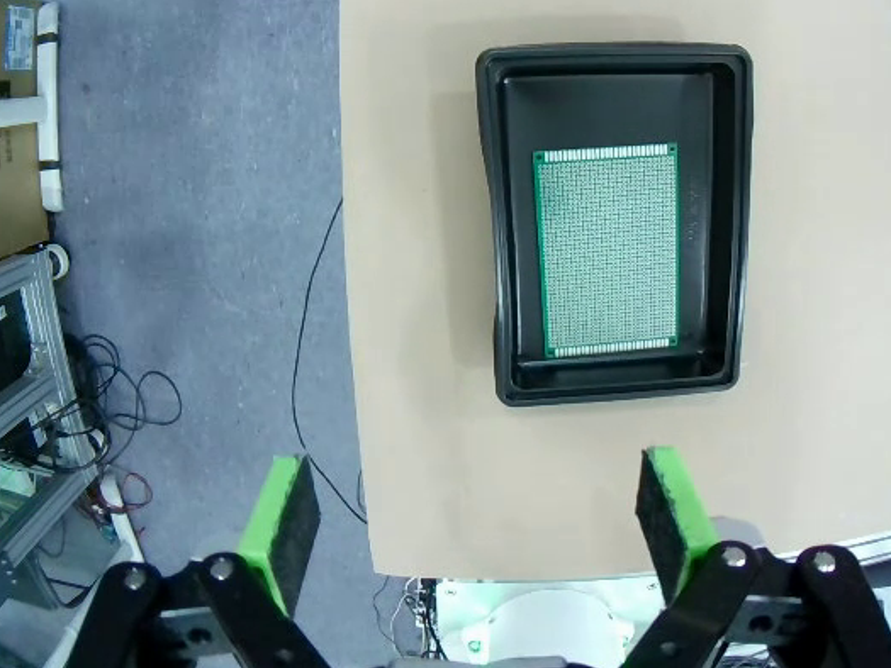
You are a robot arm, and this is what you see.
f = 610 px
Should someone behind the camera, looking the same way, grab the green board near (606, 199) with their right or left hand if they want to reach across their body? left
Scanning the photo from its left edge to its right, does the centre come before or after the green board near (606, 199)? before
